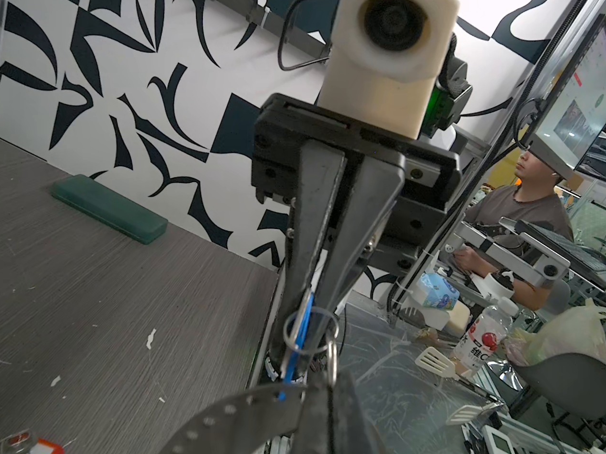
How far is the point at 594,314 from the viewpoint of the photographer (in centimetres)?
113.7

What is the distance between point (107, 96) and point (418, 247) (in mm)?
776

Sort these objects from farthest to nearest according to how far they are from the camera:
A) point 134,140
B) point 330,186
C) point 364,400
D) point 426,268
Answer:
point 426,268 > point 134,140 > point 364,400 > point 330,186

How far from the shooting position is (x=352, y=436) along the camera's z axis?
0.069 metres

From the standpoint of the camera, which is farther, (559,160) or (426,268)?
(426,268)

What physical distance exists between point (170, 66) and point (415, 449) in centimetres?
81.0

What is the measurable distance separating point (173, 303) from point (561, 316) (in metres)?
1.397

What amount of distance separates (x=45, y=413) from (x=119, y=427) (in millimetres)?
72

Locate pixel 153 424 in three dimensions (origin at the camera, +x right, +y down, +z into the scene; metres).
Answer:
(-0.171, 0.213, 0.401)

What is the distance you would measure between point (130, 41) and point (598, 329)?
65.49 inches

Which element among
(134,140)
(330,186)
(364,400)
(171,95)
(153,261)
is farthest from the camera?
(134,140)

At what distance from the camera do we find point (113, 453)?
0.366 metres

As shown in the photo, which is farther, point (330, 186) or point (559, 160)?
point (559, 160)

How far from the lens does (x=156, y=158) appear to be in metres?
0.758

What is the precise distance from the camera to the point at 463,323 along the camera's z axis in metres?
0.889

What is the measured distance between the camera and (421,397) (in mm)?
628

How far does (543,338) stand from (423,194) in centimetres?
140.5

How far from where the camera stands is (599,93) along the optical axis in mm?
557

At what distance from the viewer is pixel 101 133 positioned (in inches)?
29.43

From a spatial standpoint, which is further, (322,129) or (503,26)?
(503,26)

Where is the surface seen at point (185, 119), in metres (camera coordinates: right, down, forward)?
(-0.253, -0.223, 0.718)

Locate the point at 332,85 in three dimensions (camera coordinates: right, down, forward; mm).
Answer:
(15, -66, 157)

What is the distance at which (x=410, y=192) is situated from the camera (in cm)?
16.6
